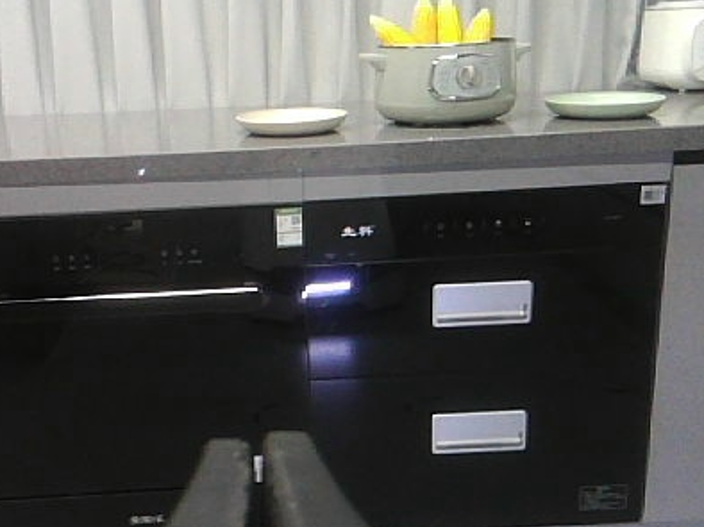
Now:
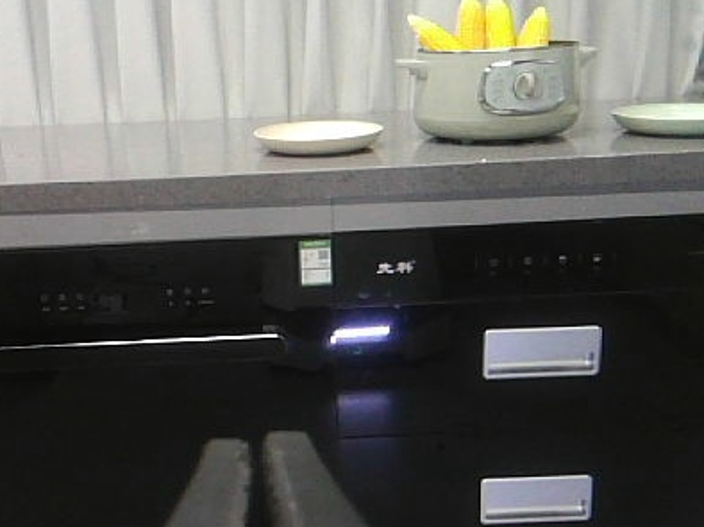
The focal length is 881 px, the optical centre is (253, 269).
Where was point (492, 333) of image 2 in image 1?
[439, 287]
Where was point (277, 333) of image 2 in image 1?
[257, 287]
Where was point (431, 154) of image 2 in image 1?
[389, 135]
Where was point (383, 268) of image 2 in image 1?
[346, 232]
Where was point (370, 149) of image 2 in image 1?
[336, 131]
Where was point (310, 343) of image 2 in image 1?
[284, 297]
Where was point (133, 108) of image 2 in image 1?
[127, 98]
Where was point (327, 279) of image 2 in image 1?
[299, 241]
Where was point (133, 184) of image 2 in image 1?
[132, 160]
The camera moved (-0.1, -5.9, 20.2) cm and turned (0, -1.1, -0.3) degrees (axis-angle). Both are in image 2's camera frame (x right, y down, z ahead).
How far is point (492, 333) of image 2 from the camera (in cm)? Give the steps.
Same point in image 1: (439, 287)
Lens distortion: small
With the camera's turn undone = (439, 287) rotated by (0, 1.1, 0.3) degrees = (457, 288)
Shift in y = 288 − 333 = -45 px
Pixels from centre = 288 − 269 = 19 px
Depth = (focal length × move down − pixels from centre × move ahead) ÷ shift = (881 × (-5.9) − 19 × 20.2) ÷ (-45) = (-5197.9 − 383.8) ÷ (-45) = -5581.7 ÷ (-45) = 124.0 cm
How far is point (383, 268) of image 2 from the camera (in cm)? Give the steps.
Same point in image 1: (346, 232)
Lens distortion: small
With the camera's turn undone = (346, 232) rotated by (0, 1.1, 0.3) degrees = (363, 232)
Shift in y = 232 − 268 = -36 px
Pixels from centre = 232 − 269 = -37 px
Depth = (focal length × move down − pixels from centre × move ahead) ÷ shift = (881 × (-5.9) − (-37) × 20.2) ÷ (-36) = (-5197.9 − (-747.4)) ÷ (-36) = -4450.5 ÷ (-36) = 123.6 cm
